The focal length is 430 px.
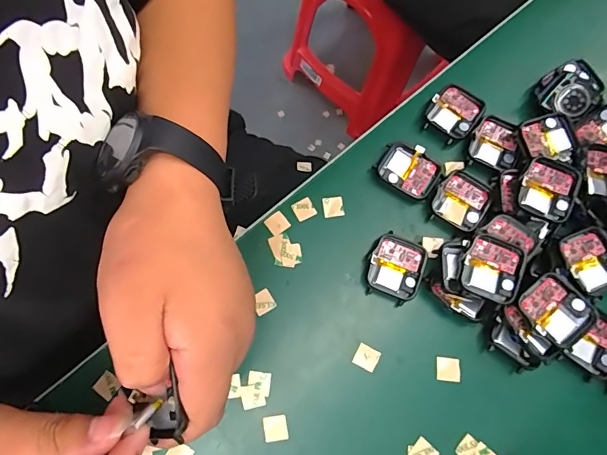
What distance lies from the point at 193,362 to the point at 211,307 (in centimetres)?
2.7

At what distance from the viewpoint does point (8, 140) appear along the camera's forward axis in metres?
0.180

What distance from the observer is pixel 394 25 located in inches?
32.55

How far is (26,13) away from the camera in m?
0.163

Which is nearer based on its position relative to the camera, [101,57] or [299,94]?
[101,57]

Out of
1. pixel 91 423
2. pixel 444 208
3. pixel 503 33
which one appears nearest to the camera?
pixel 91 423

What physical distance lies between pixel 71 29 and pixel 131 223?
0.304ft

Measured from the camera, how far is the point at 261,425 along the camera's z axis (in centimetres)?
29.0

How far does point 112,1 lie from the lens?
0.207 metres

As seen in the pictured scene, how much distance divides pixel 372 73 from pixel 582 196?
688mm

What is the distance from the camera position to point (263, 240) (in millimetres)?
326

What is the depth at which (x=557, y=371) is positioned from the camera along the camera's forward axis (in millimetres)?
312

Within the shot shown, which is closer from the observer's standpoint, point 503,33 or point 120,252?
point 120,252

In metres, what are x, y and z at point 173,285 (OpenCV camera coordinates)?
(-0.060, 0.027, 0.192)

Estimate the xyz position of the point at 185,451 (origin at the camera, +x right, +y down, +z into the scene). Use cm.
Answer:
(-7.9, 15.0, 28.1)

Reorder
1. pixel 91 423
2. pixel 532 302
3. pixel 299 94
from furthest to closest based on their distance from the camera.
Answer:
1. pixel 299 94
2. pixel 532 302
3. pixel 91 423

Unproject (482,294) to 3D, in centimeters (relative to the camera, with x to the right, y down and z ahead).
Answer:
(11.9, 4.5, 30.1)

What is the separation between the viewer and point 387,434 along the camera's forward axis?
298mm

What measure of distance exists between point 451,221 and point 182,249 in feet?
0.697

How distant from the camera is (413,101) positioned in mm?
362

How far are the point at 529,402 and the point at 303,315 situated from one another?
6.42 inches

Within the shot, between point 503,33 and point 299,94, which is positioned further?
point 299,94

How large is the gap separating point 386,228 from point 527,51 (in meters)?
0.193
